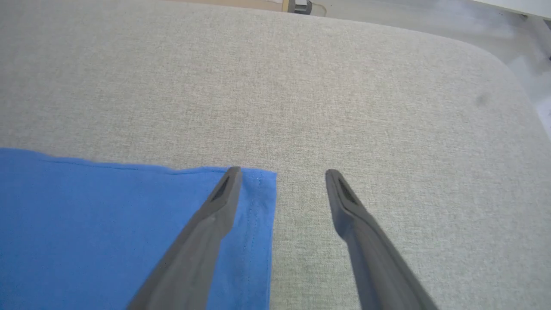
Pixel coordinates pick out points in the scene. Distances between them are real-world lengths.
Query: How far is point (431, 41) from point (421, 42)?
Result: About 18 mm
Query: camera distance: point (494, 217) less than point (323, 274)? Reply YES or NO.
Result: NO
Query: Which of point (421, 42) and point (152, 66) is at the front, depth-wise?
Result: Point (152, 66)
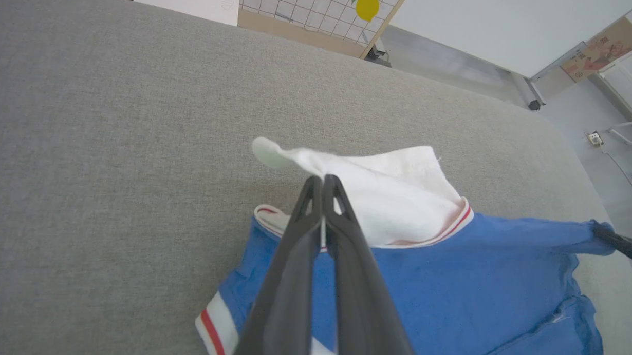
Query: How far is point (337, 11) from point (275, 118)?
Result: About 697 mm
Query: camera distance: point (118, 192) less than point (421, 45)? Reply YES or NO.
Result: YES
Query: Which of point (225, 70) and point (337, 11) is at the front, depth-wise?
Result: Point (225, 70)
